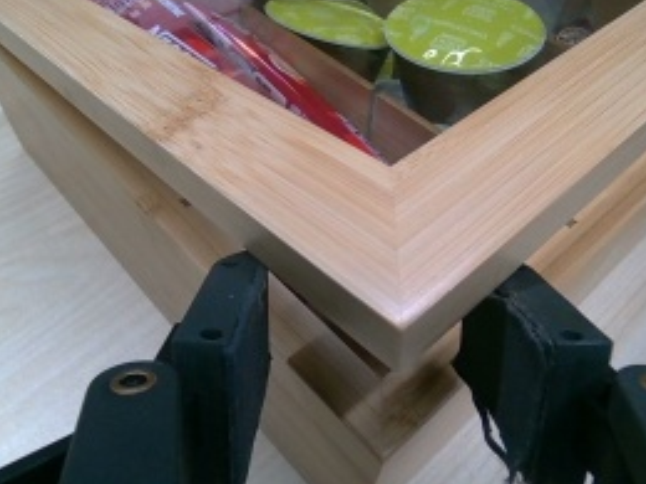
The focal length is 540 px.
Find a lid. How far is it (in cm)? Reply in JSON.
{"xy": [463, 31], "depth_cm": 17.7}
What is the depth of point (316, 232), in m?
0.079
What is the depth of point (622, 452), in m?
0.063
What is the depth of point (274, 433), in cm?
16.4
